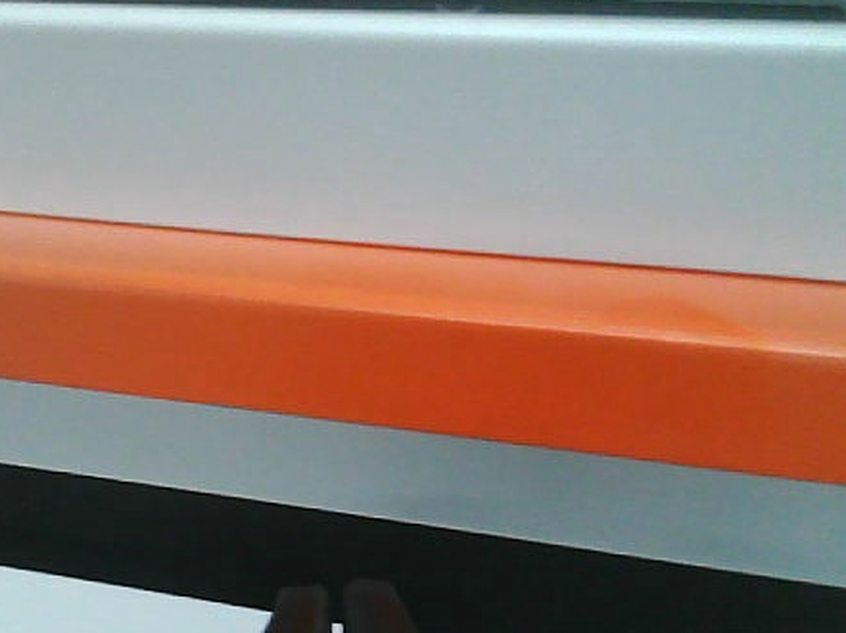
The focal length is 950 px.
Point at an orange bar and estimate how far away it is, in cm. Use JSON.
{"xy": [714, 371], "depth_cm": 15.4}
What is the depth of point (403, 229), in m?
0.175
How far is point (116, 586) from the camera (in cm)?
24.7
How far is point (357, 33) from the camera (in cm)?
15.3
